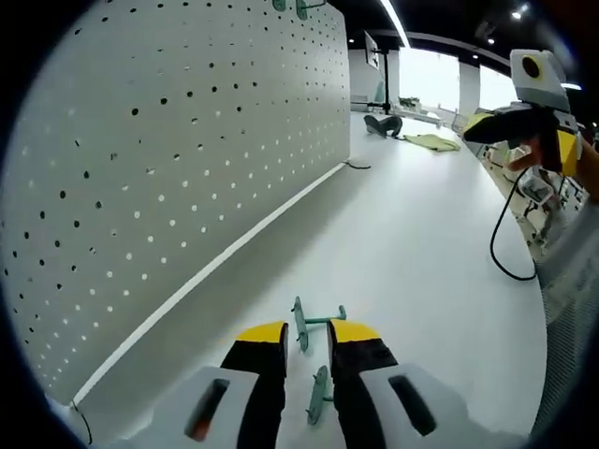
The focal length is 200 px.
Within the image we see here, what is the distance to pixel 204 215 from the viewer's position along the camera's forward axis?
6.93 inches

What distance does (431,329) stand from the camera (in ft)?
0.421

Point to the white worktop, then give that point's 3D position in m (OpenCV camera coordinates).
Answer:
(412, 243), at (0.130, 0.017, 0.213)

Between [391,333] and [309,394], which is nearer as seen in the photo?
[309,394]

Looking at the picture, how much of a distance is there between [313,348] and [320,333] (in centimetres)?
1.4

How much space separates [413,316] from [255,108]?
257 millimetres

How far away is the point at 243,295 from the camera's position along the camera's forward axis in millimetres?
176

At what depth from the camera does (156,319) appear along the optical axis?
0.146 metres

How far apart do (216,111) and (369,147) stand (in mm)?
503

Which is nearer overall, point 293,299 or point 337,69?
point 293,299

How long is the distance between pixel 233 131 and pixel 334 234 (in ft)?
0.534

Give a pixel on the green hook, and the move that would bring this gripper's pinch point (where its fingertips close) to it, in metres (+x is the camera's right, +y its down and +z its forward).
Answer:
[301, 325], offset (0.001, 0.021, 0.010)

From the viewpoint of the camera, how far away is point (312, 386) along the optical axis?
4.25 inches

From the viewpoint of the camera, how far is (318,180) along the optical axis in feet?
1.184

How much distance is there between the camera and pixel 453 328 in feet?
0.402

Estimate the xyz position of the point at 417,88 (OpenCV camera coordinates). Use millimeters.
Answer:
(3083, -3826, 3680)

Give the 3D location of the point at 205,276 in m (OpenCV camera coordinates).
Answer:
(-0.109, 0.052, 0.194)

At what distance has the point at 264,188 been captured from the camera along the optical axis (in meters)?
0.238

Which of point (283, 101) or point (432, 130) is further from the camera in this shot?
point (432, 130)
